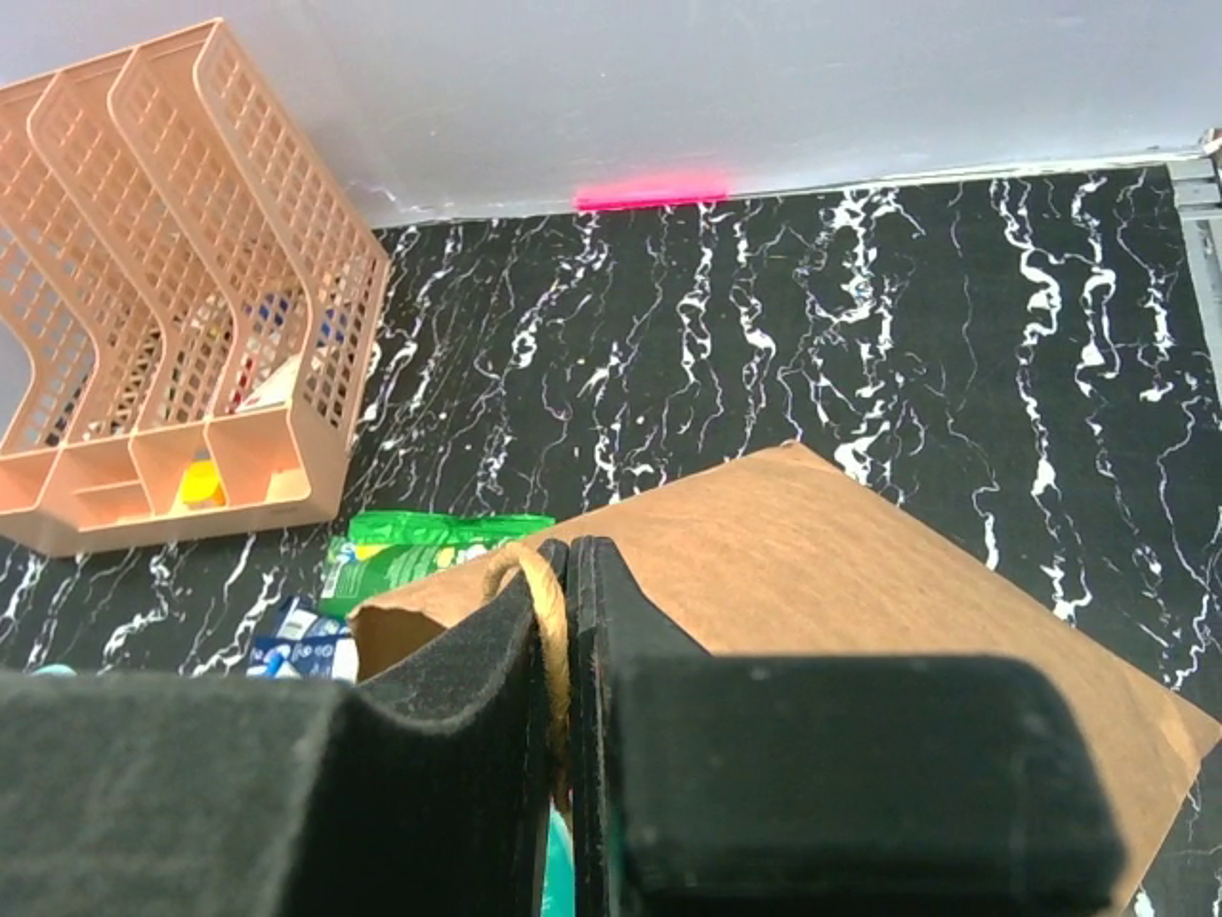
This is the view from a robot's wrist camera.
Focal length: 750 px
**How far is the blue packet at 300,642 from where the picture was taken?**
It's roughly 523 millimetres from the lens.

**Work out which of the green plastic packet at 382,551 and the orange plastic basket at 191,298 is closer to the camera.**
The green plastic packet.

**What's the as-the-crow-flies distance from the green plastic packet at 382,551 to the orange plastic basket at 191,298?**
Approximately 368 millimetres.

